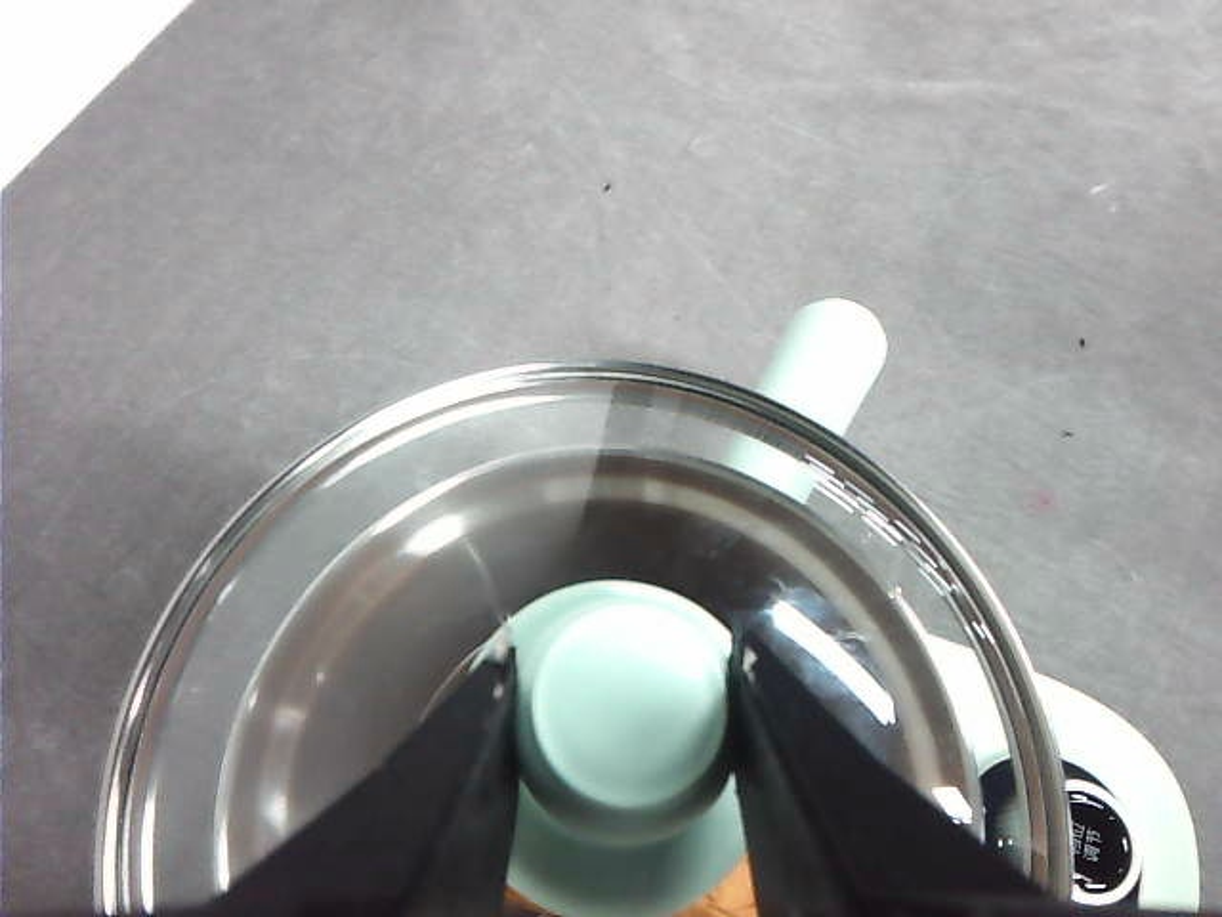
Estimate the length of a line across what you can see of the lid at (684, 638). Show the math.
Real size ≈ 15.2 cm
Edges: (153, 638), (1014, 638)
Size in pixels = 1014 − 153 = 861 px
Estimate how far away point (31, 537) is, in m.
0.355
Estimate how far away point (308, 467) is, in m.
0.163
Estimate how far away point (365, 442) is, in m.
0.167
